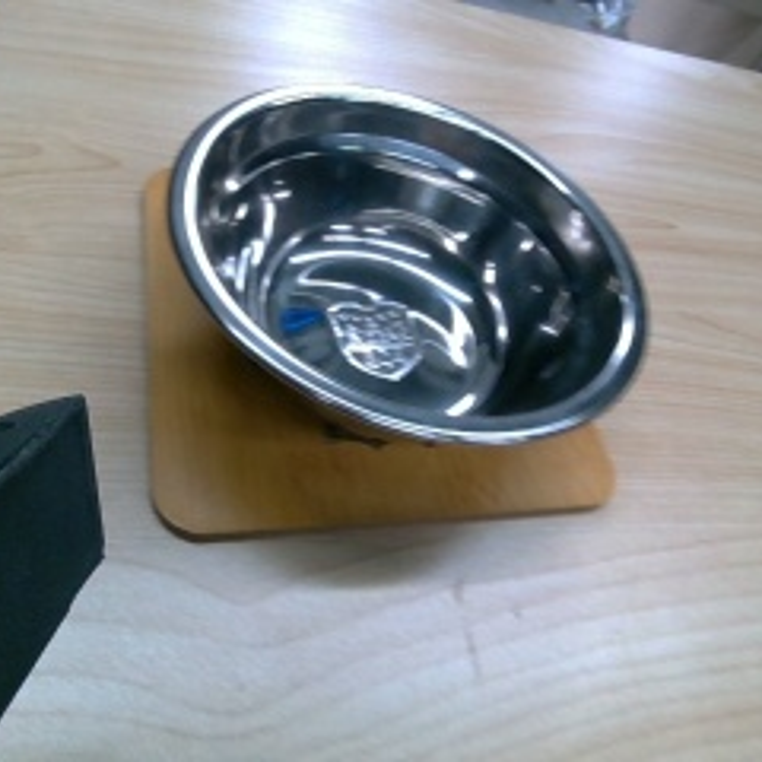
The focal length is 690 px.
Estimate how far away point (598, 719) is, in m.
0.175
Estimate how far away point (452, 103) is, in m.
0.343
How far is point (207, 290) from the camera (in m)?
0.157
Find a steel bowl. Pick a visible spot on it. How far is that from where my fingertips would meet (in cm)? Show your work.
Where the fingertips would meet: pixel (433, 427), depth ≈ 11.4 cm
Steel bowl: pixel (411, 268), depth ≈ 24.4 cm
Ahead = object depth - fingertip depth = 24.4 - 11.4 = 13.0 cm
Right of the fingertips ≈ 0.3 cm
Down from the fingertips ≈ -4.7 cm
Straight-line distance = sqrt(ahead^2 + right^2 + down^2) = sqrt(13.0^2 + 0.3^2 + (-4.7)^2) = 13.8 cm
